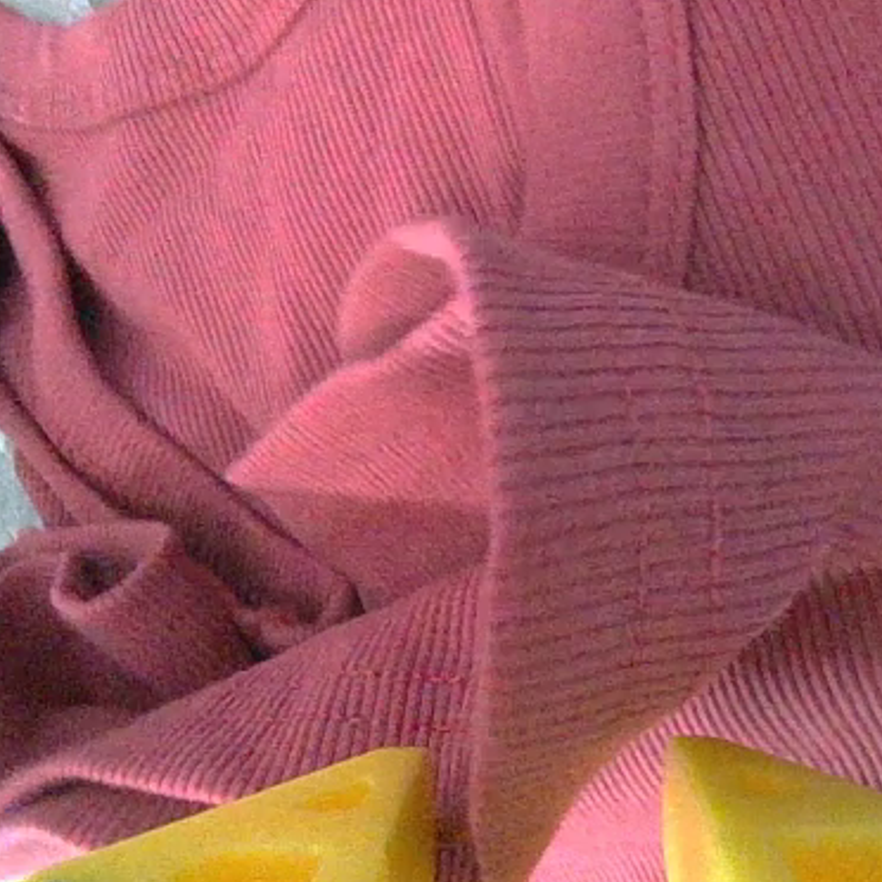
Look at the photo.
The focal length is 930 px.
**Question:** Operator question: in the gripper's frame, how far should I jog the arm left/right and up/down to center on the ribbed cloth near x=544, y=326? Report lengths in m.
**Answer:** Shift 0.001 m left and 0.046 m up.

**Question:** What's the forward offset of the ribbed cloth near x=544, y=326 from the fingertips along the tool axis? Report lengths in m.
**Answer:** 0.008 m in the pointing direction.

